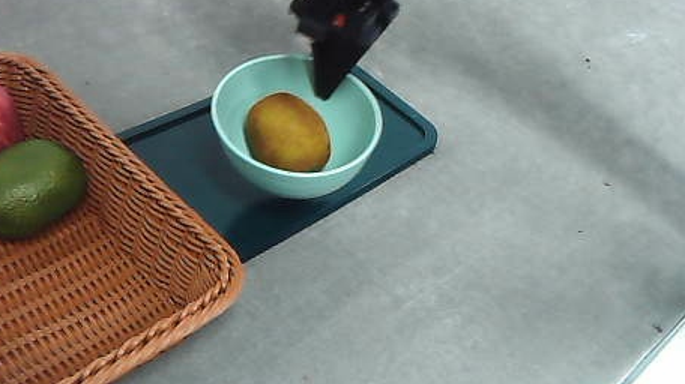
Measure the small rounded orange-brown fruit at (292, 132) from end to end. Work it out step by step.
Physical span ≈ 6.4 cm
Edge pixels: (245, 132), (328, 132)
Span in the image = 328 - 245 = 83 px
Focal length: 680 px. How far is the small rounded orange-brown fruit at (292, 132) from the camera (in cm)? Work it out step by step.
Depth = focal length × physical span / span in the image = 680 × 6.4 / 83 = 52.4 cm
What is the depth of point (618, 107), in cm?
71.5
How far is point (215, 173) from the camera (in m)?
0.559
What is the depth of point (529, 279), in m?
0.548
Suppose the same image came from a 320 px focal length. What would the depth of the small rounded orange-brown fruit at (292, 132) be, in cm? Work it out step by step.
Depth = focal length × physical span / span in the image = 320 × 6.4 / 83 = 24.7 cm
